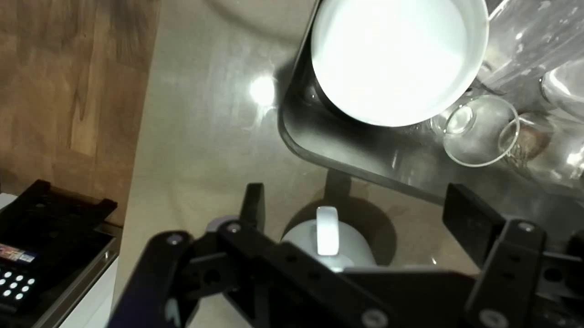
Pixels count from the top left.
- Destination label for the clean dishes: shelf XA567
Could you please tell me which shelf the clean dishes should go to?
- The clean dishes should go to shelf XA567.
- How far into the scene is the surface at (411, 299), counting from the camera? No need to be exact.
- 0.08 m
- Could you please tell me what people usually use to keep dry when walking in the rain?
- An umbrella or raincoat
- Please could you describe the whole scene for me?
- A black gripper is positioned over a white mug on a shiny grey-beige surface. Beside it, a dark tray holds a large white bowl and several clear glasses. A brown wooden surface and a black object with white dots are visible on the left.
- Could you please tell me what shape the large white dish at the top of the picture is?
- The large white dish is round.
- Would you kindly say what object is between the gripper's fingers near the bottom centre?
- A white mug
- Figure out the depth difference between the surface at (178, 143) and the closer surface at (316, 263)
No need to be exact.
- 0.16 m
